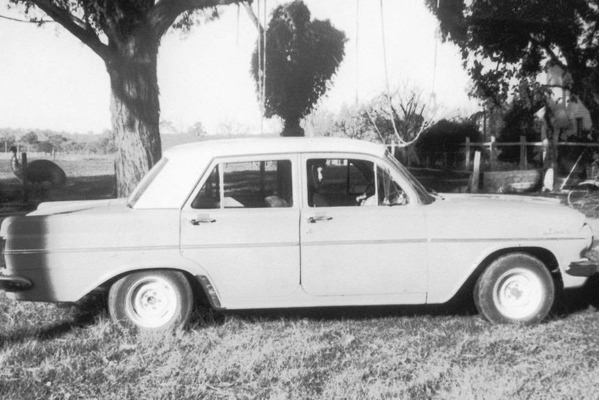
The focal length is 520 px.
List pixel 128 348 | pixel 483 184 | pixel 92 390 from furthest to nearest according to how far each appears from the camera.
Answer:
1. pixel 483 184
2. pixel 128 348
3. pixel 92 390

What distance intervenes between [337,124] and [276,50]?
1596cm

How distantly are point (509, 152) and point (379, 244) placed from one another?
22.0 meters

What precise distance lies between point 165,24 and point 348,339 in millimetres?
5839

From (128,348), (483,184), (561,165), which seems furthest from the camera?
(561,165)

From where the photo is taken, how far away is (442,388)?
3357 mm

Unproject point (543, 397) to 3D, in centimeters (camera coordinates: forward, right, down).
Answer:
(323, 150, 122)

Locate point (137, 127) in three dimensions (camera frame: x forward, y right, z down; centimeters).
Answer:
(770, -239, -106)

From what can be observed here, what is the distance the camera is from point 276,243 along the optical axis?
165 inches

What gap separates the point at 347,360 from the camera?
3.80 meters

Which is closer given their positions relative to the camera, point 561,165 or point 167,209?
point 167,209

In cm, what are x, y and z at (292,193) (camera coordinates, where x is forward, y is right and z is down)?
(431, -5, -5)

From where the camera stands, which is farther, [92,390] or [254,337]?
[254,337]

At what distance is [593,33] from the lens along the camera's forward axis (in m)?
16.5

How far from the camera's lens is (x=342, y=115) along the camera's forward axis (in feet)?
134

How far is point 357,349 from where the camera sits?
400 centimetres

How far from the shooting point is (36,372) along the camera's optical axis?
11.8 feet

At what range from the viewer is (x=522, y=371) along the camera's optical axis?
3.58 metres

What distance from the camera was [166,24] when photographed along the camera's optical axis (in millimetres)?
7941

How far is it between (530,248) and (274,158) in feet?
7.63

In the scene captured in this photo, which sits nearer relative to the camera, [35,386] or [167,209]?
[35,386]

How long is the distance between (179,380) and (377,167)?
2252mm

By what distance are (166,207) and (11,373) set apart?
157cm
